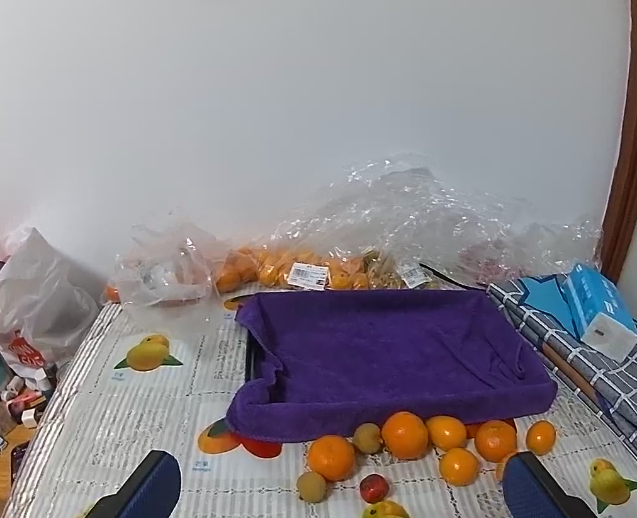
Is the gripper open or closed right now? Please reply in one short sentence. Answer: The gripper is open, with its two fingers spread wide apart.
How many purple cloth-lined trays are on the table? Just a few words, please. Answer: One purple tray
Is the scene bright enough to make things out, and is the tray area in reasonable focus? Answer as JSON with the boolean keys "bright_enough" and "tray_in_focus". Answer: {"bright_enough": true, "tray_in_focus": true}
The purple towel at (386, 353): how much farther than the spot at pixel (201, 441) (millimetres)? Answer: 119
